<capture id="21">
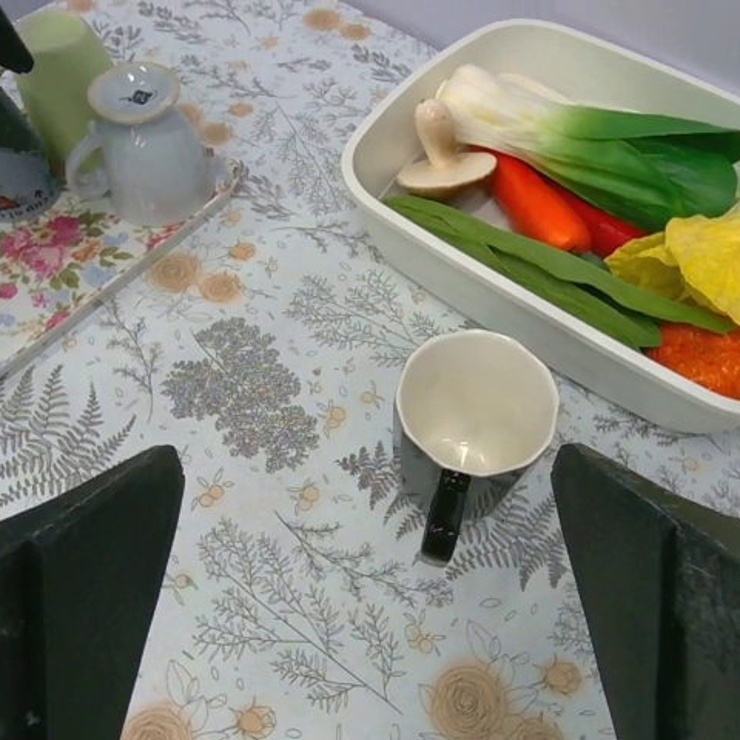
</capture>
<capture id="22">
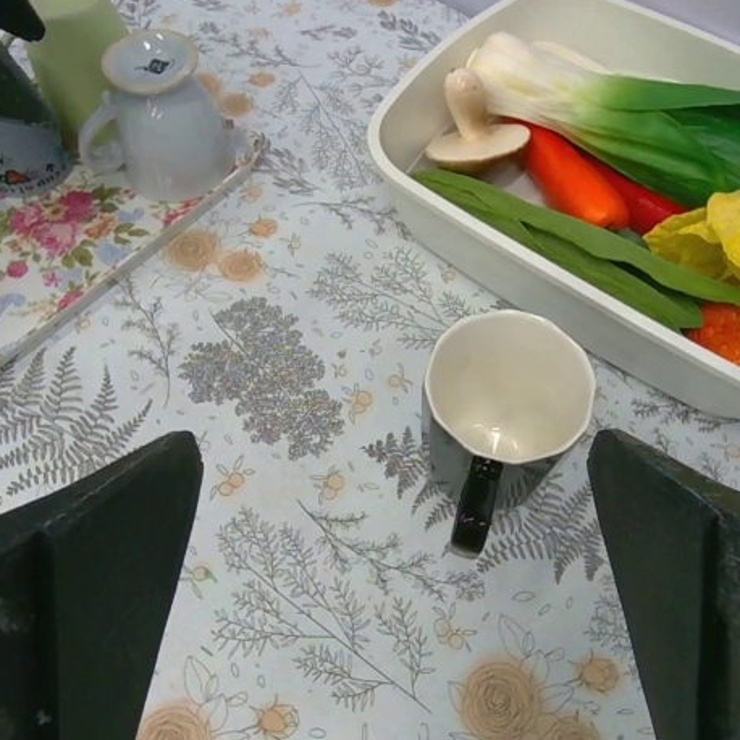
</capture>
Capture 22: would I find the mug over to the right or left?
left
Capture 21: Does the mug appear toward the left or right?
left
